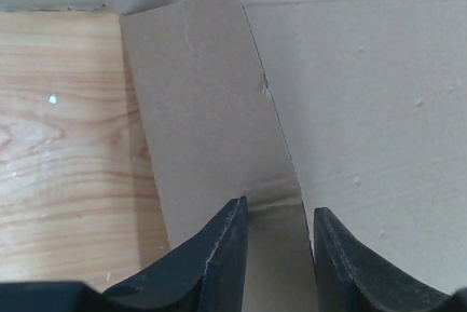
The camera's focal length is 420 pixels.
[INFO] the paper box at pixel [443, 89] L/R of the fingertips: right
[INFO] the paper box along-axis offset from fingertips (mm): 97
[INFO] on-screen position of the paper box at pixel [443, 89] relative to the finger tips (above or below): above
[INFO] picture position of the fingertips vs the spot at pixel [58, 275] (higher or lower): higher
